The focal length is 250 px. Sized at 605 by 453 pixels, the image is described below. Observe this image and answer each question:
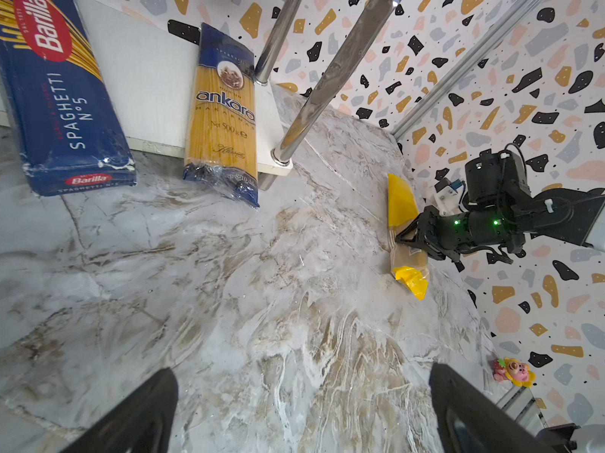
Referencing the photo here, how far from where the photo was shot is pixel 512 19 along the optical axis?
0.64 meters

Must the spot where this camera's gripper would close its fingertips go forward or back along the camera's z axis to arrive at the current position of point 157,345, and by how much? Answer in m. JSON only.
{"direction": "forward", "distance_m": 0.159}

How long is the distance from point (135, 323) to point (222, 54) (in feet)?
1.14

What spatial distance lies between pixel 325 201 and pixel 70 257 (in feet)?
1.22

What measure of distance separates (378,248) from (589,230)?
0.29m

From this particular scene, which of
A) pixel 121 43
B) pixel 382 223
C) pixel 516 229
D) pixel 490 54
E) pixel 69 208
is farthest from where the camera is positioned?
pixel 490 54

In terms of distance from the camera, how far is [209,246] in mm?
327

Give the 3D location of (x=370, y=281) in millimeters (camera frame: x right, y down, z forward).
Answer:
(124, 95, 459)

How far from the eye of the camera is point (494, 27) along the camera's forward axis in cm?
65.8

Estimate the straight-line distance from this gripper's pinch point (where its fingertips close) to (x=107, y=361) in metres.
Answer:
0.23

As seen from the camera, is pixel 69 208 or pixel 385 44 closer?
pixel 69 208

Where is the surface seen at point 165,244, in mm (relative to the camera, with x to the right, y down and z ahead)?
(-161, 20, 300)

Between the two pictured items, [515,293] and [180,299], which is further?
[515,293]

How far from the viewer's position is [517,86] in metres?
0.64

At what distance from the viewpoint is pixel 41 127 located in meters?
0.19

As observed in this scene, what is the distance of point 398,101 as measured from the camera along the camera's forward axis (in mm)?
790

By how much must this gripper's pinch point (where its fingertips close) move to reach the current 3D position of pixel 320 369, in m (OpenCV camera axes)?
(0.023, 0.122, 0.237)

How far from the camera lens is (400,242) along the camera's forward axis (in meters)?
0.53

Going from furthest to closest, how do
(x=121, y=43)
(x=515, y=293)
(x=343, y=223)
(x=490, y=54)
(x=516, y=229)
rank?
(x=490, y=54) > (x=515, y=293) > (x=343, y=223) > (x=516, y=229) > (x=121, y=43)

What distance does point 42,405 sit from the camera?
0.19 metres

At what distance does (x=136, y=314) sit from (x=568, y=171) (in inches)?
33.10

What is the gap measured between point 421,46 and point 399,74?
7.3 cm

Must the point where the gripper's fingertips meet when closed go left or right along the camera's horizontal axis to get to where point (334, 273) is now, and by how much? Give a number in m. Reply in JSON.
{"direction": "right", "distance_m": 0.052}

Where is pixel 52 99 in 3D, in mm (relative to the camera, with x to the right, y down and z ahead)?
(-194, -92, 205)

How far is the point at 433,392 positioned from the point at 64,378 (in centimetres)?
27.8

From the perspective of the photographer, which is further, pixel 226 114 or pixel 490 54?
pixel 490 54

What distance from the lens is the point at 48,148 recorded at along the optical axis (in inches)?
7.48
